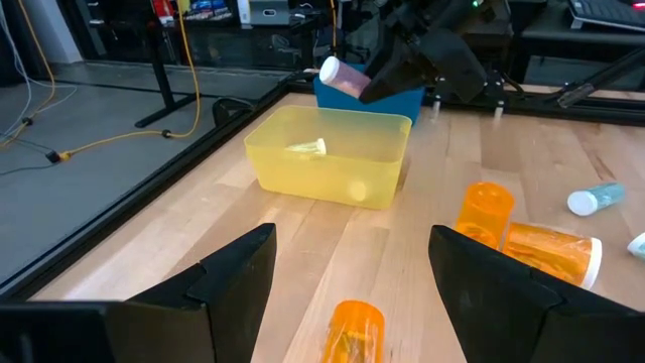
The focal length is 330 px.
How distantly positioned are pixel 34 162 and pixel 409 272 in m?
2.885

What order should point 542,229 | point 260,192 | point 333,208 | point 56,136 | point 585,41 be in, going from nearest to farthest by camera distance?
point 542,229
point 333,208
point 260,192
point 585,41
point 56,136

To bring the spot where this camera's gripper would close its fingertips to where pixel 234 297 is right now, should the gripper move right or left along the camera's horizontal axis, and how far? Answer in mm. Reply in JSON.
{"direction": "left", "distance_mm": 30}

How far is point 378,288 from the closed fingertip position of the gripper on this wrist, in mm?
211

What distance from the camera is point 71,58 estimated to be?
4.057 m

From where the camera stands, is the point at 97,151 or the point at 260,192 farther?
the point at 97,151

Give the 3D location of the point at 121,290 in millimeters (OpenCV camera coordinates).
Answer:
(-194, 102, 308)

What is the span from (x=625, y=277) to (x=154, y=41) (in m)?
3.195

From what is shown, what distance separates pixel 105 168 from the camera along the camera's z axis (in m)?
2.151

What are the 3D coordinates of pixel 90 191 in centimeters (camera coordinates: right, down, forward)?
(-141.4, 4.2, 194.3)

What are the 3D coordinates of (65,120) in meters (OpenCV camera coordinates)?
(-2.305, -0.564, 2.856)

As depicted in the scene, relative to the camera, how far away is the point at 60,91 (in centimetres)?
360.2

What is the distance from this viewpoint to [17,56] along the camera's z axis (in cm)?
363.8

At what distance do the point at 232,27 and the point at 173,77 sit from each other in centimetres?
208.0

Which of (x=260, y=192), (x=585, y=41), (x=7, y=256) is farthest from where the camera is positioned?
(x=7, y=256)

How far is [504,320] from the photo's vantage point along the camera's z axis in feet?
0.221

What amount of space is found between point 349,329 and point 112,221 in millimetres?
310

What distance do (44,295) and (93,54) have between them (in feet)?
16.286

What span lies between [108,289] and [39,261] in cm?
8.0

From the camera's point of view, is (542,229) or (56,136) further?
(56,136)

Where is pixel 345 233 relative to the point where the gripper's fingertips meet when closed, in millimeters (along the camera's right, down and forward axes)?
(12, 36, 256)

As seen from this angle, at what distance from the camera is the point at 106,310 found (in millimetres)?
38

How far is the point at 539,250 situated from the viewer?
0.293 meters

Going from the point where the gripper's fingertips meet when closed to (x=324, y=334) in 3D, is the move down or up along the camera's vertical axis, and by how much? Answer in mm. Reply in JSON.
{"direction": "down", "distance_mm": 104}

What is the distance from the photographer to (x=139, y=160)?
7.281 feet

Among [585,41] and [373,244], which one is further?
[585,41]

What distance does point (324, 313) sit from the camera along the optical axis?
0.928 feet
